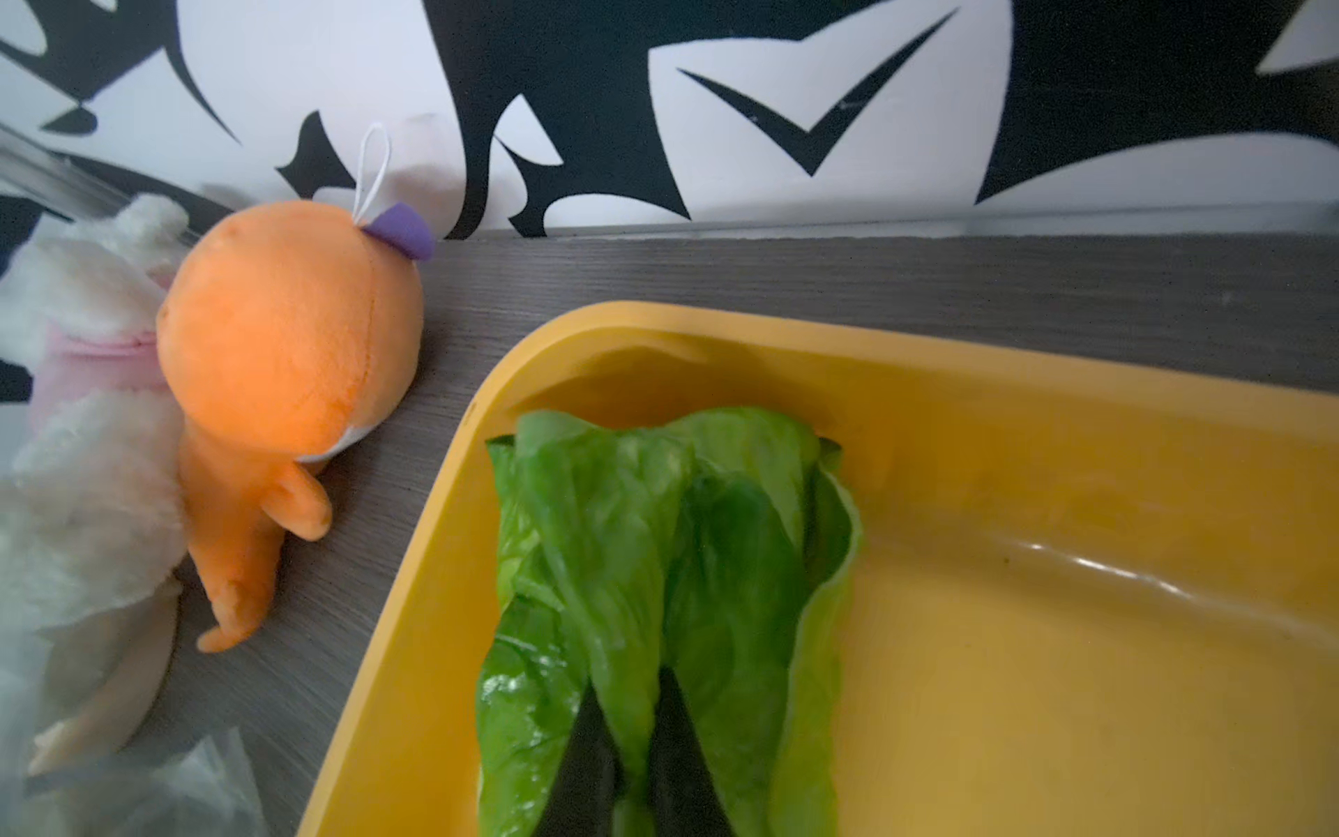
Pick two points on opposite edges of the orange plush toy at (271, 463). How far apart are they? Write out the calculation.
Real size ≈ 20.7 cm
Edges: (249, 635), (306, 202)
Apparent size = sqrt((306 - 249)^2 + (635 - 202)^2) = 437 px
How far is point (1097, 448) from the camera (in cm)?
9.4
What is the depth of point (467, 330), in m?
0.263
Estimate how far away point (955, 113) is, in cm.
14.8
